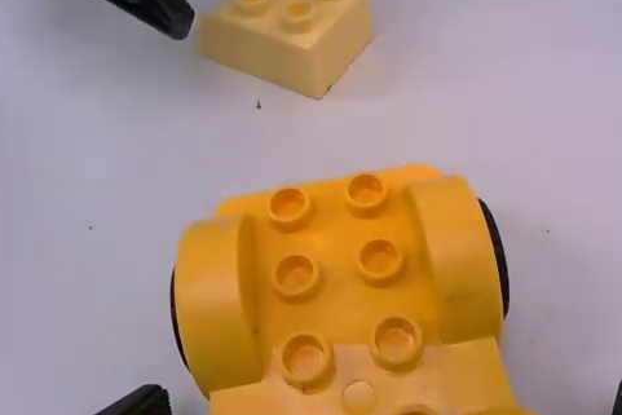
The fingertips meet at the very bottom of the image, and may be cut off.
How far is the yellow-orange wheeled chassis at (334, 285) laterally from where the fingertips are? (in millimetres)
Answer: 10 mm left
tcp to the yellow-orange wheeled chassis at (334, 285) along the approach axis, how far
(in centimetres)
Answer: 0.8 cm
